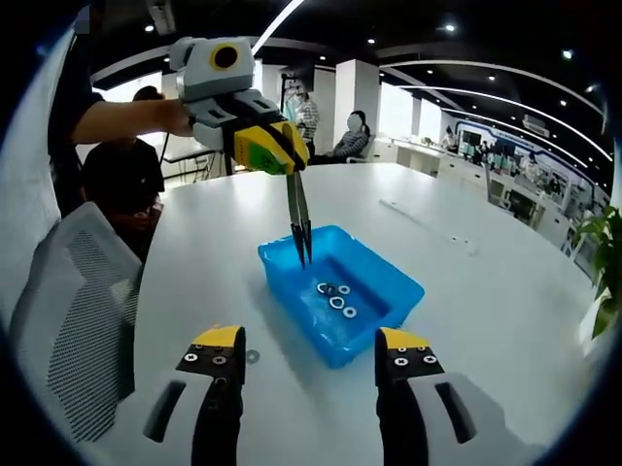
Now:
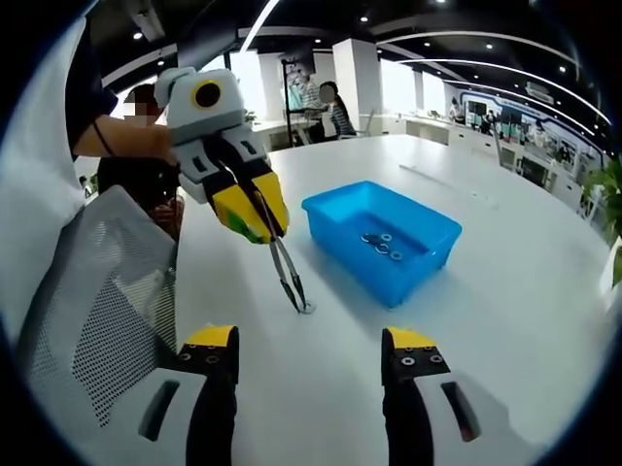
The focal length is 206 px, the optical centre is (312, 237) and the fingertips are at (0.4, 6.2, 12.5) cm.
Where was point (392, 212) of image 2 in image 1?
[355, 262]
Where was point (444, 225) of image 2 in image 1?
[406, 287]
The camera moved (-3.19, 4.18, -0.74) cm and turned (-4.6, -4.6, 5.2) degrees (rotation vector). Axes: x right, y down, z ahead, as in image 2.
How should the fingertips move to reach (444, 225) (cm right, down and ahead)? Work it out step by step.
In image 1: (406, 287)
Lens distortion: too large to triangulate
Estimated depth ≈ 20.5 cm
Right of the camera ≈ 15.4 cm
Down from the camera ≈ -1.4 cm
Offset = (right, down, depth) - fingertips = (15.4, -1.4, 20.5) - (0.4, 6.2, 12.5) = (15.0, -7.6, 8.0) cm
If I closed now, would that point be between the fingertips? no
